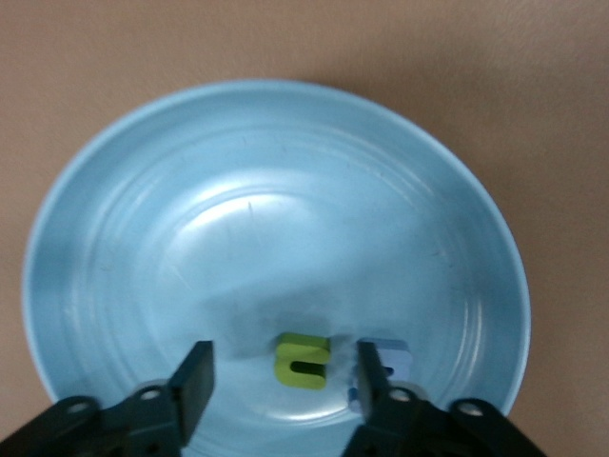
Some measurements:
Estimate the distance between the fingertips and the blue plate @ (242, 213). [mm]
73
